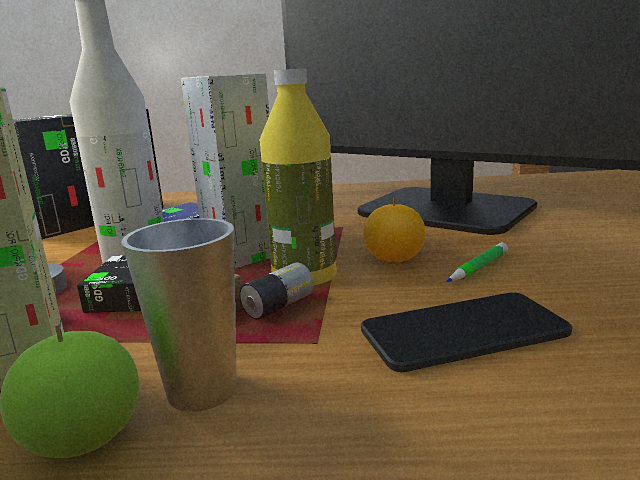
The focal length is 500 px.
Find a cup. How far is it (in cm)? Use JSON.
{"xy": [188, 306], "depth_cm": 29.3}
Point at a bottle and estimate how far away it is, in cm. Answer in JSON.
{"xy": [298, 181], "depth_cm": 46.7}
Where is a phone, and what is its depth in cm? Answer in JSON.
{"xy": [461, 331], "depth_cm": 38.4}
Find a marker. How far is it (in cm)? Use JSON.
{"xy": [478, 262], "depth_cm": 51.0}
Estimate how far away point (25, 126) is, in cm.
67.0
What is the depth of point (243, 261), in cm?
56.1
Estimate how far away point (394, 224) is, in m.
0.518
